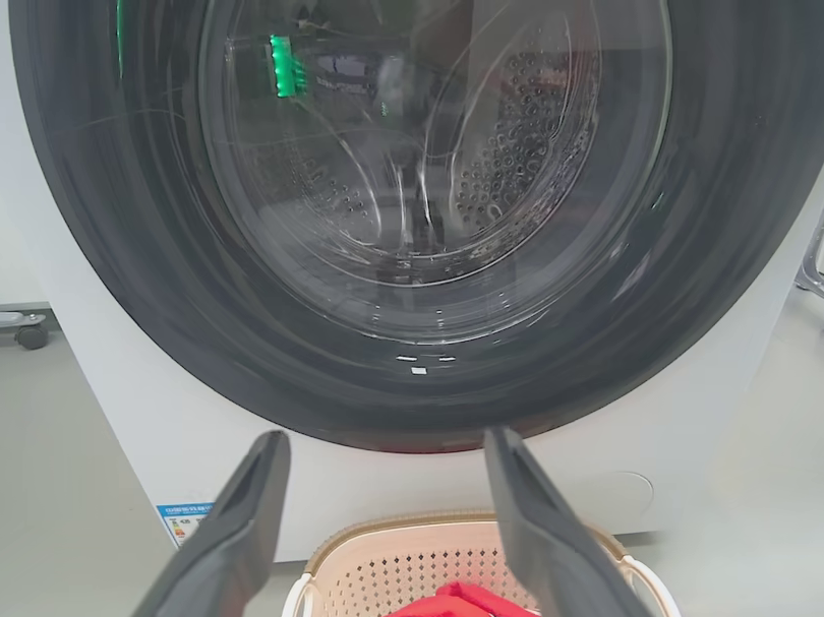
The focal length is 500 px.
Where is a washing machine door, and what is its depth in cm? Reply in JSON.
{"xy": [135, 255], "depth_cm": 31.8}
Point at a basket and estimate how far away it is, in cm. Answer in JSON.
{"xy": [390, 530], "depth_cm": 45.6}
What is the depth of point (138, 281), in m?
0.329
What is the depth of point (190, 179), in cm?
33.1
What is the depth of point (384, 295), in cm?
41.9
